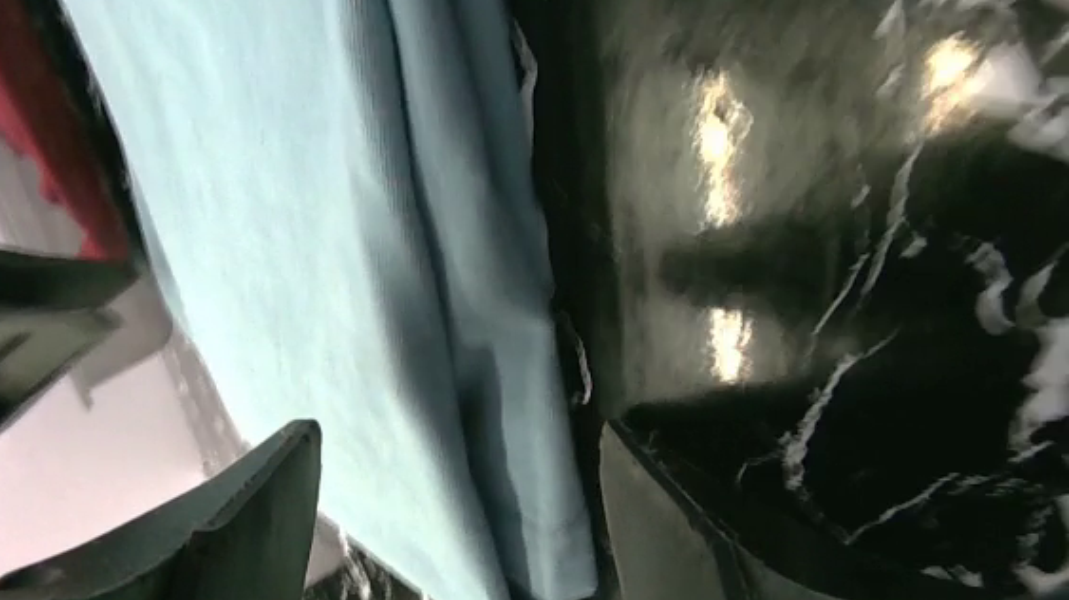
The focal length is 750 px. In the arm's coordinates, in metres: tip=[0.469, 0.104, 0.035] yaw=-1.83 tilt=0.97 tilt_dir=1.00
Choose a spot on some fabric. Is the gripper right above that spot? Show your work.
Fabric: pixel (295, 35)
Spot straight below the gripper: (519, 404)
Offset right in the picture ≈ -0.053 m
Offset up in the picture ≈ 0.067 m
Picture right, in the arm's axes = (cos(yaw), sin(yaw)) = (cos(-1.83), sin(-1.83)) = (-0.256, -0.967)
Picture up, in the arm's axes = (-sin(yaw), cos(yaw)) = (0.967, -0.256)
Move = offset right * picture right + offset up * picture up = -0.053 * (-0.256, -0.967) + 0.067 * (0.967, -0.256) = (0.078, 0.034) m
Target = tip + move = (0.469, 0.104) + (0.078, 0.034) = (0.547, 0.138) m
Length of the move = sqrt(0.078^2 + 0.034^2) = 0.085 m
Lined up (within 0.02 m)? 0.085 >= 0.02, so no
